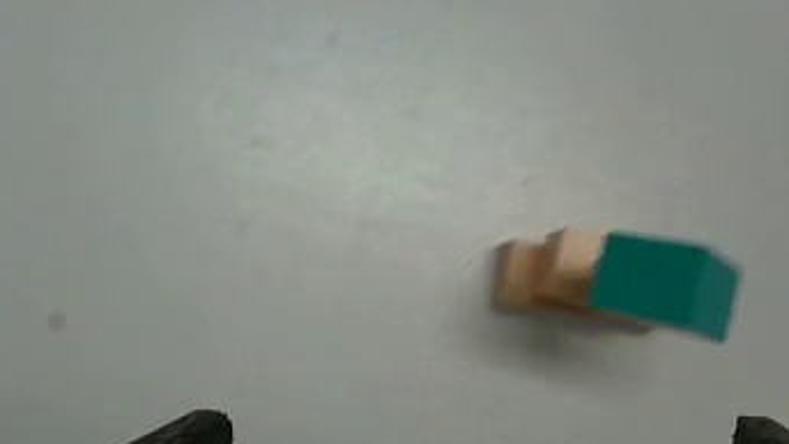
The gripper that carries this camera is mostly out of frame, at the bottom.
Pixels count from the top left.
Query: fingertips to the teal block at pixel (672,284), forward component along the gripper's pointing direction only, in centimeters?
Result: Roughly 10.9 centimeters
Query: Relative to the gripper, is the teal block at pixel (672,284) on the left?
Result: No
